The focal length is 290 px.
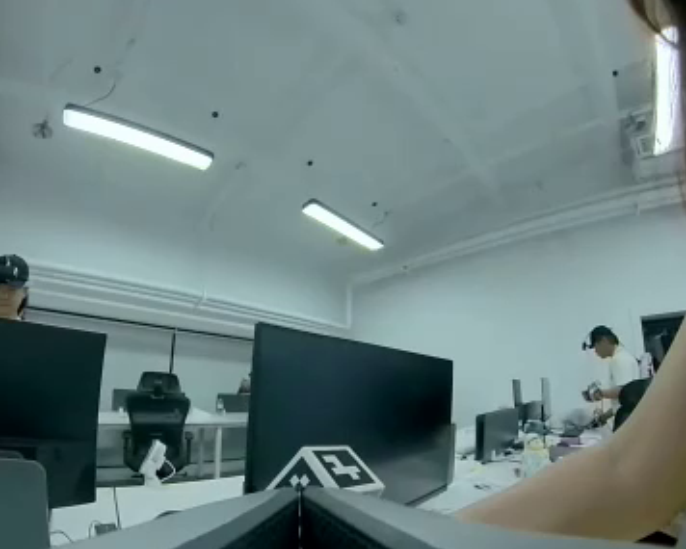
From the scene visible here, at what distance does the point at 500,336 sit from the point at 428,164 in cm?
208.1

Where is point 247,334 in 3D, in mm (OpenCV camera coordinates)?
(-1295, 786, 3760)

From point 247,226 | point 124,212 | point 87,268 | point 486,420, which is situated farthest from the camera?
point 247,226

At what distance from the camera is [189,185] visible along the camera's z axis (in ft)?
10.096

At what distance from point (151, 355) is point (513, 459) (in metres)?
3.585

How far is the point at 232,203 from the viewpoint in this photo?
346.4 centimetres

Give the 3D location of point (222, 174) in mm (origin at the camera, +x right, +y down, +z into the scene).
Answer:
(-1277, -1148, 3071)

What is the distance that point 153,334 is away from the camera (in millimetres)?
2982

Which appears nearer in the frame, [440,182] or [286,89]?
[286,89]

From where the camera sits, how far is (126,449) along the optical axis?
1.764 metres

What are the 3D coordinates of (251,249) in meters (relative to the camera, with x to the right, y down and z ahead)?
(-1.224, -0.369, 3.885)

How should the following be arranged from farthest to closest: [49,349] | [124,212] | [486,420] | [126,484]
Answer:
[124,212] → [126,484] → [486,420] → [49,349]

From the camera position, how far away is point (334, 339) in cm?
47.2

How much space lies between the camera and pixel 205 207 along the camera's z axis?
3392 millimetres

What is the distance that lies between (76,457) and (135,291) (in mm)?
2719

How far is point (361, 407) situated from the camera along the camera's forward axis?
47.7 centimetres

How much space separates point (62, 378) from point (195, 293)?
2.679 metres

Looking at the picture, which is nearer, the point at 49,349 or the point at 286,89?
the point at 49,349

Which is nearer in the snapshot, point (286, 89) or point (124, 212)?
point (286, 89)

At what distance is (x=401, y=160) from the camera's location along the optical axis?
3.195 m

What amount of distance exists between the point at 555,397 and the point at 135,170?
16.590ft

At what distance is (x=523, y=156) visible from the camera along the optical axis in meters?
3.000

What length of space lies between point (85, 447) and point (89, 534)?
23.9cm
